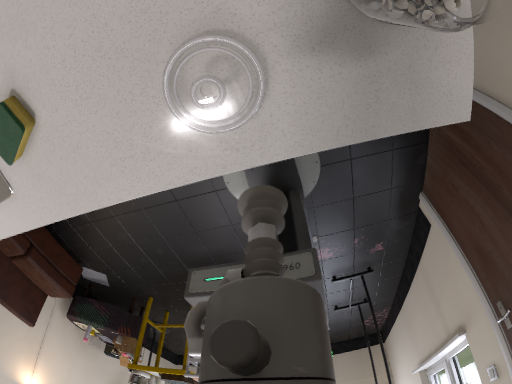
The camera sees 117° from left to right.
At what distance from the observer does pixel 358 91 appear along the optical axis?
0.249 meters

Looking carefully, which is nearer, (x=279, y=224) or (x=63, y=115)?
(x=279, y=224)

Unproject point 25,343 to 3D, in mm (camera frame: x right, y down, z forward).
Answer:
(-2132, 1401, 1311)

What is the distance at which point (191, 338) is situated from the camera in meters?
0.074

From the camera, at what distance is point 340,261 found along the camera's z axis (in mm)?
1903

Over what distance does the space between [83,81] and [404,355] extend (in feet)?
10.743

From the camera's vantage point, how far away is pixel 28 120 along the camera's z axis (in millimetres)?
240

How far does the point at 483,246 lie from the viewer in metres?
0.841

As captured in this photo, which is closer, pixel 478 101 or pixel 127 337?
pixel 478 101

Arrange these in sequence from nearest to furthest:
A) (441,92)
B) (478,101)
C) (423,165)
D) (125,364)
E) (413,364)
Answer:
1. (441,92)
2. (478,101)
3. (423,165)
4. (413,364)
5. (125,364)

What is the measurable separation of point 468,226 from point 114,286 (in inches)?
117.37

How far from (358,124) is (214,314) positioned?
272mm

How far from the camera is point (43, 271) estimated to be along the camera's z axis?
1469 mm

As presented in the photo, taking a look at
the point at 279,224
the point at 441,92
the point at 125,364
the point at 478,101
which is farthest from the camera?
the point at 125,364

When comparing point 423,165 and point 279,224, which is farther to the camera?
point 423,165

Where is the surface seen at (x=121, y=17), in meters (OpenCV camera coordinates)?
(-0.141, -0.184, 0.193)

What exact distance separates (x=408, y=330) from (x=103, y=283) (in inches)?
126.19

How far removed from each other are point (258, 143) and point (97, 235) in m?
1.979

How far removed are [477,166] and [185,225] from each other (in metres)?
1.727

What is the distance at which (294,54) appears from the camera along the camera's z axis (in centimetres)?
22.7

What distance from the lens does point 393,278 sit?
6.972 ft

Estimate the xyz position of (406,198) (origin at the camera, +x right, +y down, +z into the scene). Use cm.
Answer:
(103.0, 4.5, 151.2)

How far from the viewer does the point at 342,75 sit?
239mm
